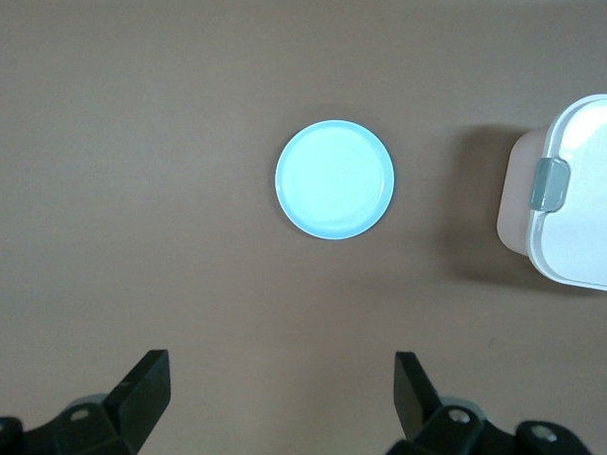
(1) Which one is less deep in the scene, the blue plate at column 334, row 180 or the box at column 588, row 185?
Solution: The box
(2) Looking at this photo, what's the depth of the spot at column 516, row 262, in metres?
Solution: 0.634 metres
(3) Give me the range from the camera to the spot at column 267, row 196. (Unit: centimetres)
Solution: 62.0 centimetres
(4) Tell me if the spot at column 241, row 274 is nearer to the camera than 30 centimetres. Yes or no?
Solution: No
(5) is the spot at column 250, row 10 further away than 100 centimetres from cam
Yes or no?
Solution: No
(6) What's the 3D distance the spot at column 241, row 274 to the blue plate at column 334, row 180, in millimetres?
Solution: 216 millimetres
